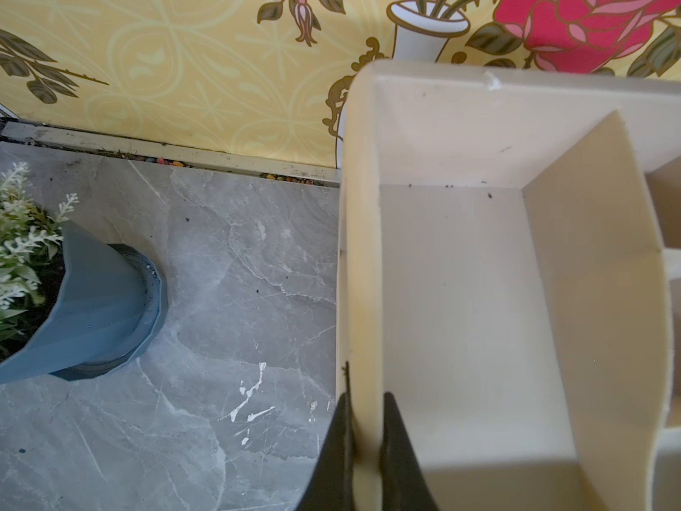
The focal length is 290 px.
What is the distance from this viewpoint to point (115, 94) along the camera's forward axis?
0.338 m

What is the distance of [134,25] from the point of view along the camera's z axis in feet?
0.837

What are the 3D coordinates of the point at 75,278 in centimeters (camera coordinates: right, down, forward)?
(-19.6, 1.6, 22.9)

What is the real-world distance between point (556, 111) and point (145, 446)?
0.414 m

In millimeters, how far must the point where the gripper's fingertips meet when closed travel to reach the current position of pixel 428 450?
55

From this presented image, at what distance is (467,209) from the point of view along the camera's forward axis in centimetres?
15.0

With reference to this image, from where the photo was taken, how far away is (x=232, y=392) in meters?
0.321

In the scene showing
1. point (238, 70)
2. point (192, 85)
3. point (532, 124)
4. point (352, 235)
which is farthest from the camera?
point (192, 85)

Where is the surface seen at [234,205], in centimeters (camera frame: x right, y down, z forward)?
(-13.4, -6.1, 37.6)

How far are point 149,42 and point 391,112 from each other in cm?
28.5

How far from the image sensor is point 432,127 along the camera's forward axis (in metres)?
0.110

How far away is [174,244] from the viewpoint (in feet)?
1.181

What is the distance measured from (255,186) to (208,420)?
0.258m

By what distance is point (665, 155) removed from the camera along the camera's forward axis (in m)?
0.123

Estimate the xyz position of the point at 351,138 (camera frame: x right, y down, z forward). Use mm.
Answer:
(4, -34, 87)

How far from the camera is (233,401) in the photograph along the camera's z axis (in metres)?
0.319

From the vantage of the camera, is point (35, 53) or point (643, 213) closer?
point (643, 213)

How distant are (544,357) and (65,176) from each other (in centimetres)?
52.0

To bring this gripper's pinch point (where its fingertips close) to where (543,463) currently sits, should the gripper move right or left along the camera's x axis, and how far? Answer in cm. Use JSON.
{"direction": "right", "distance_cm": 8.4}

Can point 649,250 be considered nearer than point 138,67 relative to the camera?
Yes

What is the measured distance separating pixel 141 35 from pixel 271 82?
113mm

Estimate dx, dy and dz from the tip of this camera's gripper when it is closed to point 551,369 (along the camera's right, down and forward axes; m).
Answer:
(0.095, 0.004, 0.036)

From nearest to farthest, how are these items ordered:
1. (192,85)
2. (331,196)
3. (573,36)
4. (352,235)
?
(352,235), (573,36), (192,85), (331,196)

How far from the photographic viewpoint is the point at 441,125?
0.109m

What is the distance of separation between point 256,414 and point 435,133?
31.5 cm

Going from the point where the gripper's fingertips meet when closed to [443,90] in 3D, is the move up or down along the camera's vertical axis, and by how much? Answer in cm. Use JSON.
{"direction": "up", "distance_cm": 10.1}

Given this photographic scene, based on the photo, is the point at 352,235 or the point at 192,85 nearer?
the point at 352,235
